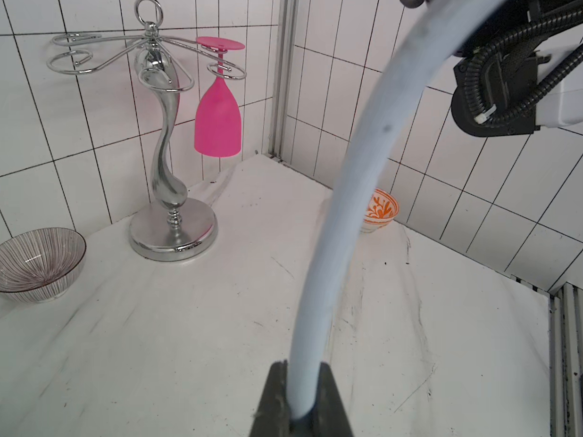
[request] Not the pixel distance, the real one: how far is the surface at (321, 154) from the surface at (395, 14) (cm)? Just the number.
[reply] 33.9
[request] Tell me how far into the scene the surface at (436, 279) sits, measured from the camera. Measure in cm. Just the number.
[reply] 57.2
[request] Is it more than 33 centimetres from the camera to the surface at (285, 256)?
[reply] yes
[request] Give me the depth of the surface at (321, 154). Measure in cm. Just the number.
[reply] 82.8
[request] What depth does the camera see the surface at (211, 13) at (cm)? Just the number.
[reply] 56.7
